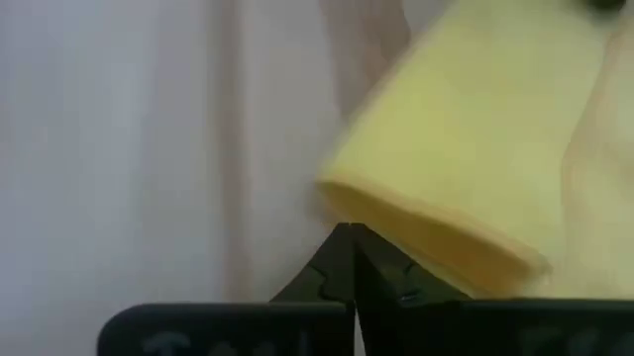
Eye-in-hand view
Of the spot at pixel (601, 185) and the spot at pixel (435, 286), the one sitting further away is the spot at pixel (601, 185).
The spot at pixel (595, 290) lies at roughly 0.117 m from the camera.
The camera's distance to the spot at pixel (573, 180) comes out to 0.132 m.
From the viewpoint of this photo, the spot at pixel (181, 70) is 0.145 m away.
Relative to the camera, the spot at pixel (20, 78) sits at a depth of 0.136 m.
The actual distance between the spot at pixel (607, 175) and the spot at pixel (435, 286) is close to 0.126 m.
